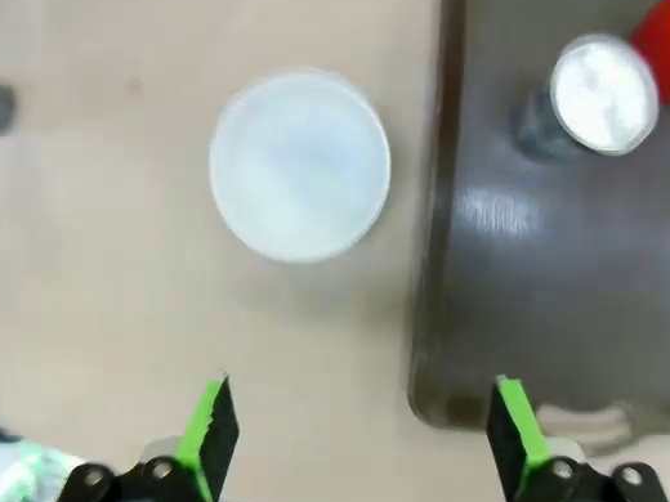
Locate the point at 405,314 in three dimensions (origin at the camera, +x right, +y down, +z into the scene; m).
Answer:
(0.050, 0.046, 0.330)

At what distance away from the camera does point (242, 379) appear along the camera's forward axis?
35.7cm

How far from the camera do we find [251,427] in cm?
36.3

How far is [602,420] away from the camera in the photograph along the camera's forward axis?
1.032 feet

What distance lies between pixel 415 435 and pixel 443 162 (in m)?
0.21

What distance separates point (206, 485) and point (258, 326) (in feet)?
0.82

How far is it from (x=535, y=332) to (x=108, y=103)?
0.38 meters

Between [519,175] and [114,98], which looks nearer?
[519,175]

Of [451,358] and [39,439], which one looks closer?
[451,358]

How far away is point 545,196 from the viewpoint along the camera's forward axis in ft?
0.99

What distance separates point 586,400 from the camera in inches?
12.48

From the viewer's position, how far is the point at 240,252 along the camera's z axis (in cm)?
34.2

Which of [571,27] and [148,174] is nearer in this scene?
[571,27]

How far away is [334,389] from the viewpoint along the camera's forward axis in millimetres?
347

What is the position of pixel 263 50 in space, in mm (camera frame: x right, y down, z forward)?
(-53, -147, 320)

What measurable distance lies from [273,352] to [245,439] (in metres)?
0.09

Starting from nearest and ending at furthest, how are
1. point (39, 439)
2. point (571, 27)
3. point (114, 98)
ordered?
point (571, 27) → point (114, 98) → point (39, 439)

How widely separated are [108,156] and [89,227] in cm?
6.2

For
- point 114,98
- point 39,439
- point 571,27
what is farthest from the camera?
point 39,439

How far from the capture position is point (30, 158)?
0.36m

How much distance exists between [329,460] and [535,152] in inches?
11.17

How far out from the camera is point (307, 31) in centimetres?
31.4

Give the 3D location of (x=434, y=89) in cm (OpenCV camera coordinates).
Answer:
(6.8, -11.2, 30.6)
